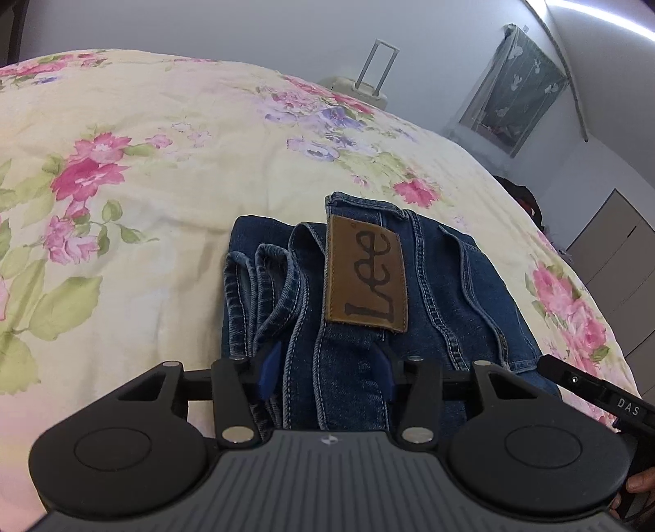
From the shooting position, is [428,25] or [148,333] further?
[428,25]

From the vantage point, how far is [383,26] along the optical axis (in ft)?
4.79

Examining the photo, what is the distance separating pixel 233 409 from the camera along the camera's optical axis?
0.07 meters

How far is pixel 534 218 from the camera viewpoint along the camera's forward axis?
237.8 centimetres

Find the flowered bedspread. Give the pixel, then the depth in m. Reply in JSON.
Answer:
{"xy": [164, 184], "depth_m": 0.246}

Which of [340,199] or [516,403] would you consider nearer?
[516,403]

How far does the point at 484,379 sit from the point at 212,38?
203.5 cm

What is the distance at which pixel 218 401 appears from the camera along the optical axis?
72 mm

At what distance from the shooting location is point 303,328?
0.500ft

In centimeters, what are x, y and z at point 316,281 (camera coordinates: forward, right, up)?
(17.6, -0.7, -0.5)

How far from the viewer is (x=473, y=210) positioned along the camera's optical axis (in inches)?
20.04

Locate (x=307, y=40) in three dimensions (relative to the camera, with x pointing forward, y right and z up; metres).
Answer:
(1.468, -0.127, 1.431)

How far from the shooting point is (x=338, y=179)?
38.5cm

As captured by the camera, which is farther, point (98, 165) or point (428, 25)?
point (428, 25)

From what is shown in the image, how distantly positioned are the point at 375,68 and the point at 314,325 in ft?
6.44

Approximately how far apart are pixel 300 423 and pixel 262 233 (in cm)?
15.3

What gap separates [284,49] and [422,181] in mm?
1629

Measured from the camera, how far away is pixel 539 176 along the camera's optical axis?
262.0 cm
